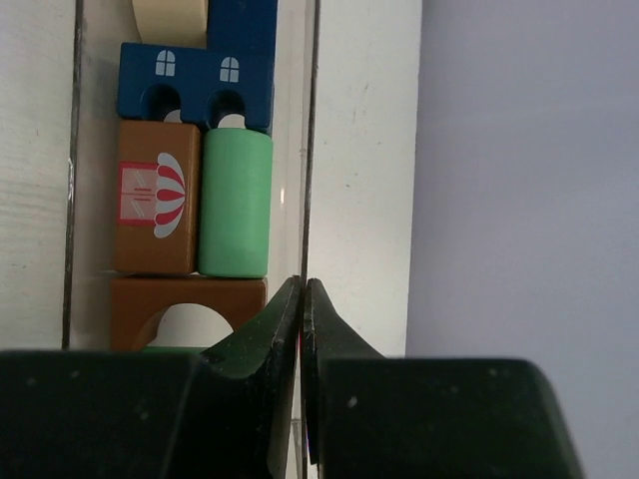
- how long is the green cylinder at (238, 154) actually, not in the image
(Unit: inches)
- 2.3 inches
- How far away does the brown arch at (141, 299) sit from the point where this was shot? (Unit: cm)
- 15.1 centimeters
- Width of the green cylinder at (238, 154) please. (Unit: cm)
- 2.8 centimeters
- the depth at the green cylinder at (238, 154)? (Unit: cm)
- 15.5 centimeters
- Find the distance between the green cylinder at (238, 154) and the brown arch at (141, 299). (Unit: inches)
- 2.7 inches
